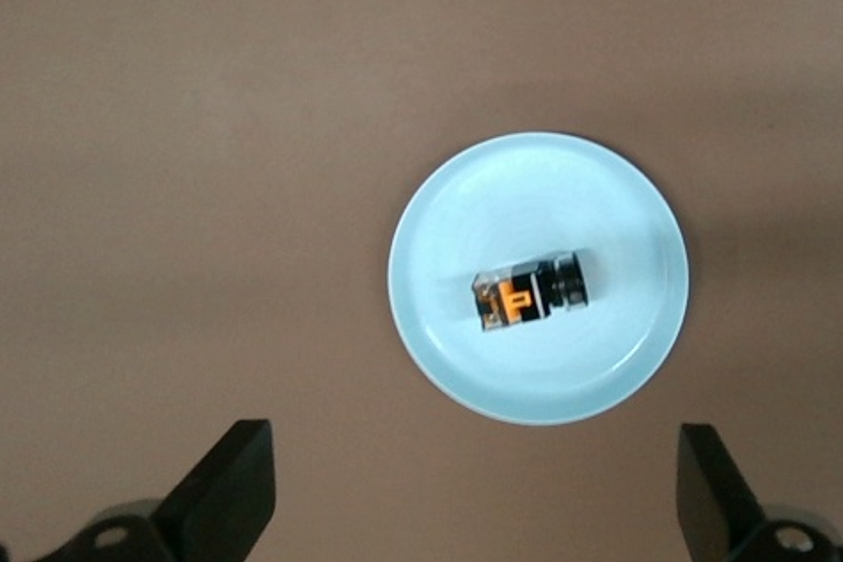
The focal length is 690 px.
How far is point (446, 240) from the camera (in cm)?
43.6
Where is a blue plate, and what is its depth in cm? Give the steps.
Position in the image: (522, 197)
Opposite edges: (389, 278), (687, 278)
Apparent size = 687 - 389 = 298 px
Actual size ~ 18.6 cm
Depth = focal length * actual size / apparent size = 690 * 18.6 / 298 = 43.1 cm
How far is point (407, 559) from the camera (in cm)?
48.1
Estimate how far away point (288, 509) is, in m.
0.48
